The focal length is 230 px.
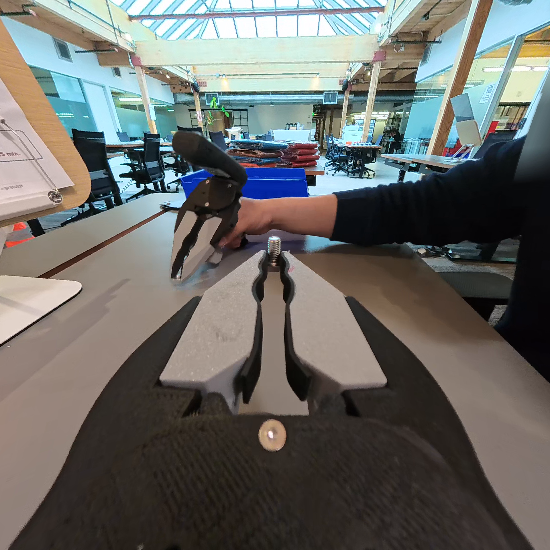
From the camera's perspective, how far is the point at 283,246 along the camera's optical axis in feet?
1.464

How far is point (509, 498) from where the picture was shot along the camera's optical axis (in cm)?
13.3

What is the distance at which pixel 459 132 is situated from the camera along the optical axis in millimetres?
2283

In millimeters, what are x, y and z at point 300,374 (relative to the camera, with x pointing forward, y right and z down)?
(71, 8, 31)

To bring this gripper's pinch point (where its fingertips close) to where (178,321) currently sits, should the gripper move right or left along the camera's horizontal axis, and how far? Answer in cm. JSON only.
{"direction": "left", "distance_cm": 3.4}

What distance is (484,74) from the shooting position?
4.105m

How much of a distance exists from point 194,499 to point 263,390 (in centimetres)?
15.9

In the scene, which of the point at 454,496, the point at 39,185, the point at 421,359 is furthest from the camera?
the point at 39,185

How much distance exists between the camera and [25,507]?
0.130 m

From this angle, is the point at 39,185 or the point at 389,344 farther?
the point at 39,185

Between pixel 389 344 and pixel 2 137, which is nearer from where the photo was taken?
pixel 389 344

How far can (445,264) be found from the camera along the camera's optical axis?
6.503 ft

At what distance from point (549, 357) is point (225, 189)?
1.394ft

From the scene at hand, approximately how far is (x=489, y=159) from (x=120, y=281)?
1.808 feet

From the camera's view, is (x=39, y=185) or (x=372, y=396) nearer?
(x=372, y=396)

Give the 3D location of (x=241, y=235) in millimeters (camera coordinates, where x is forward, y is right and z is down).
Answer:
(401, -58, -68)

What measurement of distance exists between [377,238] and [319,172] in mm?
1508

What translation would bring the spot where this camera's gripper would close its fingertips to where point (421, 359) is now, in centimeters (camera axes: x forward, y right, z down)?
(6.4, 13.8, 9.4)

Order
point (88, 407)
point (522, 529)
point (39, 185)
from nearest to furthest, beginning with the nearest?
1. point (522, 529)
2. point (88, 407)
3. point (39, 185)

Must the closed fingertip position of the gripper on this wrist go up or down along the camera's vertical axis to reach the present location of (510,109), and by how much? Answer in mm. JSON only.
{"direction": "up", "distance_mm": 2935}

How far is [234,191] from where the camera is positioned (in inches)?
12.77

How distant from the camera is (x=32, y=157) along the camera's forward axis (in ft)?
0.784

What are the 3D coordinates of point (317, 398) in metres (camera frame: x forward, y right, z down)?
(0.071, 0.013, 0.038)

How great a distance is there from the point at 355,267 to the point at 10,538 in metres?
0.396

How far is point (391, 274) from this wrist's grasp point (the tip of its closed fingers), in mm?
269

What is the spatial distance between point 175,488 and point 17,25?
851.5 centimetres

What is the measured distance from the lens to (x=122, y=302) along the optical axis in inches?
11.43
